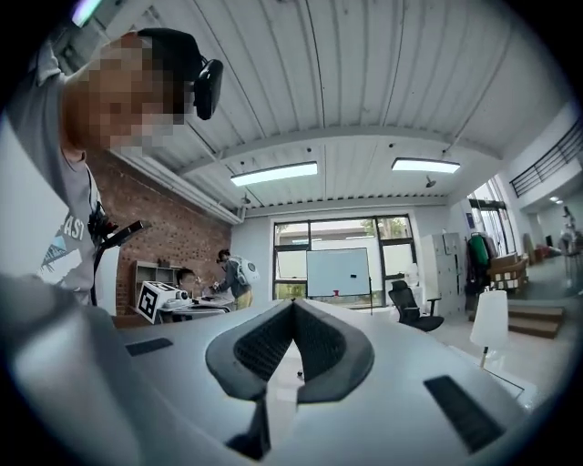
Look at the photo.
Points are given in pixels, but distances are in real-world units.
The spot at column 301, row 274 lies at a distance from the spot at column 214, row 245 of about 2.2 m.
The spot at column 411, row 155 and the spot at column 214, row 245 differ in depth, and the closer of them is the spot at column 411, row 155.
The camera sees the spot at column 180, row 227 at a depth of 2.1 m.
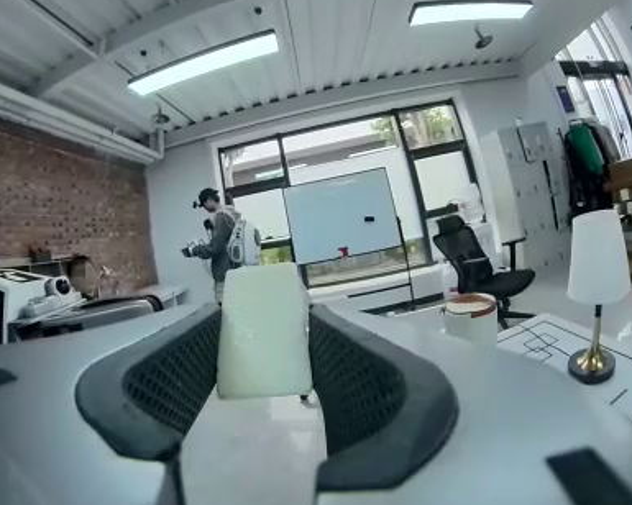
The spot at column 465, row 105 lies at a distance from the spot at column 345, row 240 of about 2.5 m.
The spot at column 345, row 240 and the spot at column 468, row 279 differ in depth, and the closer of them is the spot at column 468, row 279.
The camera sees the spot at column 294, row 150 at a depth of 3.2 m.
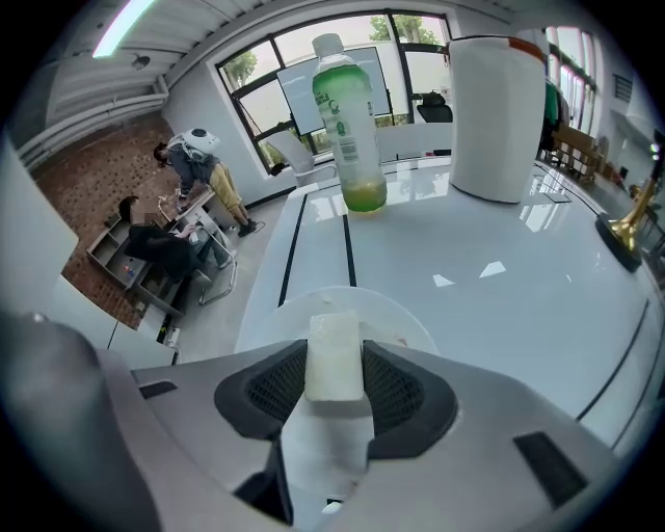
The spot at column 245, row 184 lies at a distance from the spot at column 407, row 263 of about 3.2 m.
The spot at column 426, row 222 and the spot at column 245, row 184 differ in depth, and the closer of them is the spot at column 426, row 222.
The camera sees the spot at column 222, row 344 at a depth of 1.1 m.
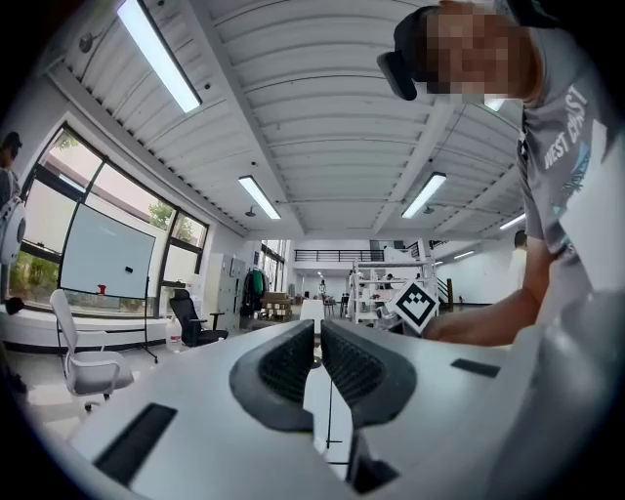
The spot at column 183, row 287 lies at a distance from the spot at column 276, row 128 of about 3.4 m.
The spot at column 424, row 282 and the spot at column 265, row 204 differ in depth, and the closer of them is the spot at column 265, row 204.
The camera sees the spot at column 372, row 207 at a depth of 2.9 m.
